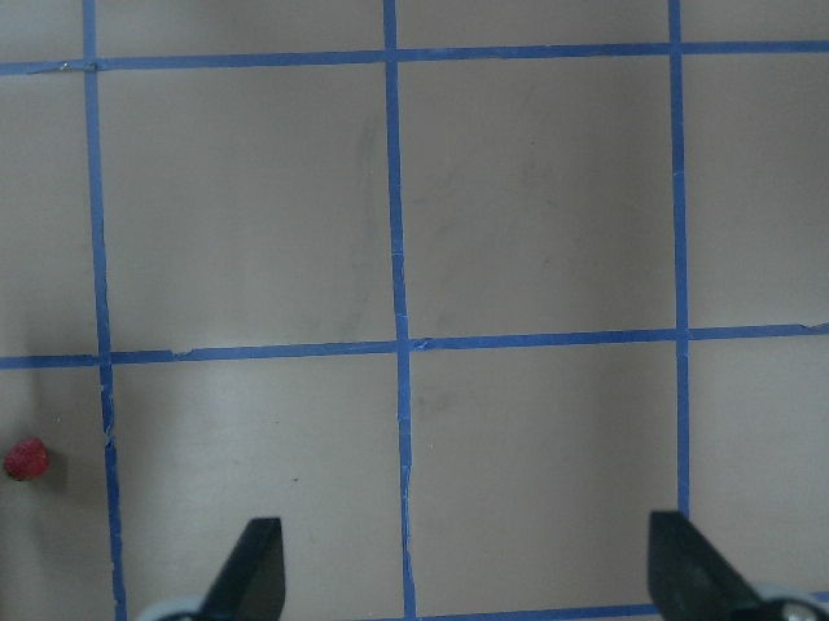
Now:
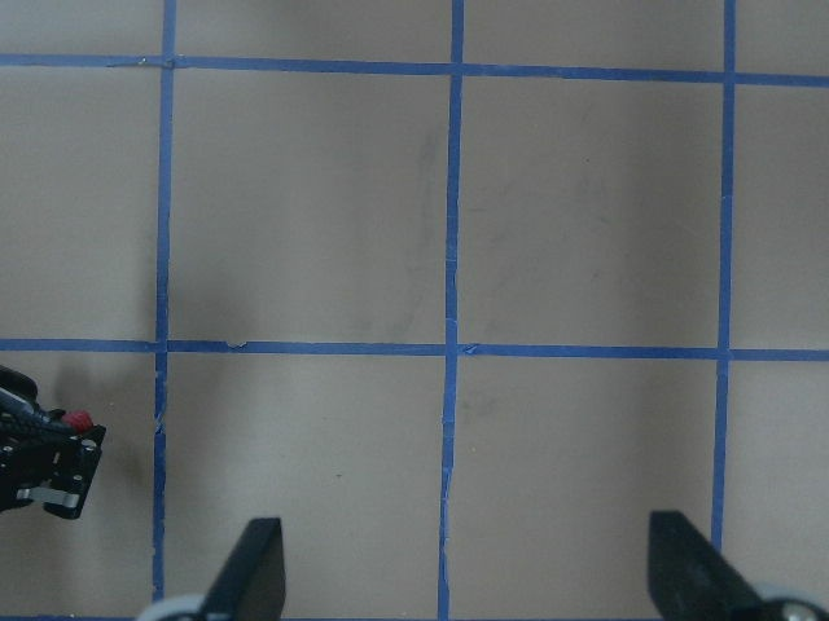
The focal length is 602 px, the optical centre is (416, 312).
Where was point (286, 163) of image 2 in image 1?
[221, 163]
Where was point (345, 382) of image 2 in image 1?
[295, 385]
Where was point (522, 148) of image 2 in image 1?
[464, 133]
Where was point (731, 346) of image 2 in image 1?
[689, 325]
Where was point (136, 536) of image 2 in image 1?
[93, 552]
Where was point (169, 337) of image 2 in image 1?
[111, 349]
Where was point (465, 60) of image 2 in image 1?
[399, 45]
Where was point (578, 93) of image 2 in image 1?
[519, 73]
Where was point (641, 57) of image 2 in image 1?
[583, 32]
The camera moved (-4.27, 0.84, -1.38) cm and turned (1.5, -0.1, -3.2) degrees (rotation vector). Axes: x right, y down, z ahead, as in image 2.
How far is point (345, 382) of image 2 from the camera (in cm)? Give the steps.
Same point in image 1: (295, 385)
Lens distortion: small
With the camera's turn undone = (295, 385) rotated by (-1.5, 0.1, 3.2) degrees = (291, 394)
Disparity in x = 291 - 345 = -54 px
Pixels from centre = 291 - 416 = -125 px
Depth = (focal length * move right - pixels from centre * move ahead) / disparity = (602 * (-4.27) - (-125) * (-1.38)) / (-54) = (-2570.54 - 172.5) / (-54) = -2743.04 / (-54) = 50.8 cm
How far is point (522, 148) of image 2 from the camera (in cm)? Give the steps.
Same point in image 1: (464, 133)
Lens distortion: small
With the camera's turn undone = (464, 133) rotated by (-1.5, 0.1, 3.2) degrees = (474, 153)
Disparity in x = 474 - 522 = -48 px
Pixels from centre = 474 - 416 = 58 px
Depth = (focal length * move right - pixels from centre * move ahead) / disparity = (602 * (-4.27) - 58 * (-1.38)) / (-48) = (-2570.54 - (-80.04)) / (-48) = -2490.5 / (-48) = 51.9 cm
